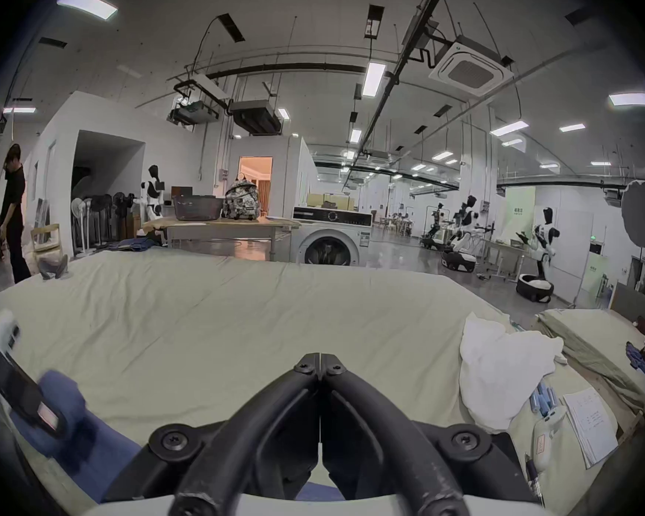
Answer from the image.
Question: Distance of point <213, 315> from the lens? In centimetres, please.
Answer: Roughly 46.9 centimetres

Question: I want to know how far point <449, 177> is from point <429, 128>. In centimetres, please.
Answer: Roughly 216.7 centimetres

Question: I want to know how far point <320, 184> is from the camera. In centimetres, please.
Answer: Roughly 771.2 centimetres

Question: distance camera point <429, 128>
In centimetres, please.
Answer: Roughly 669.6 centimetres

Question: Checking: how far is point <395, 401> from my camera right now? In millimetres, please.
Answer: Roughly 276 millimetres

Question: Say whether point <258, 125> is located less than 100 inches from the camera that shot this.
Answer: No

